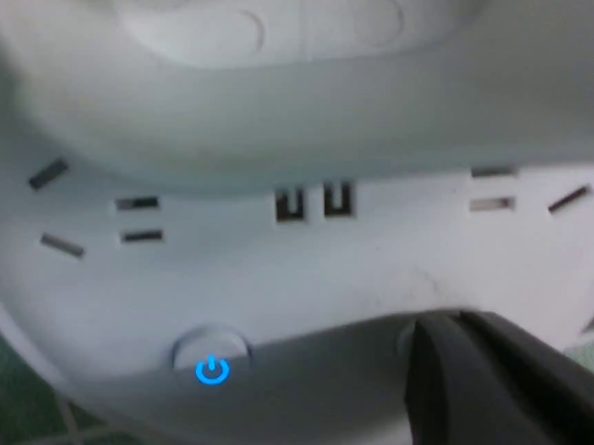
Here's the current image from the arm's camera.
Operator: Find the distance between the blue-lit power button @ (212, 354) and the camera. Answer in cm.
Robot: 12.0 centimetres.
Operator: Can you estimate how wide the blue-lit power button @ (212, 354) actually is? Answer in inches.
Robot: 0.6 inches.
